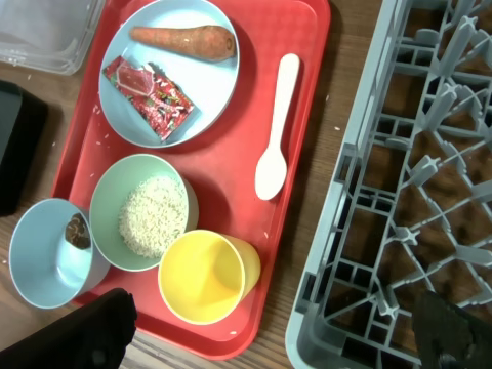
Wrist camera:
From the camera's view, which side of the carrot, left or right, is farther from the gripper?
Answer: left
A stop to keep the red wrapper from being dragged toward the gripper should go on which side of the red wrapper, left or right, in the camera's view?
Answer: right
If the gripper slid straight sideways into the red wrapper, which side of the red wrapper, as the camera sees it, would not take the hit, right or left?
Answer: left
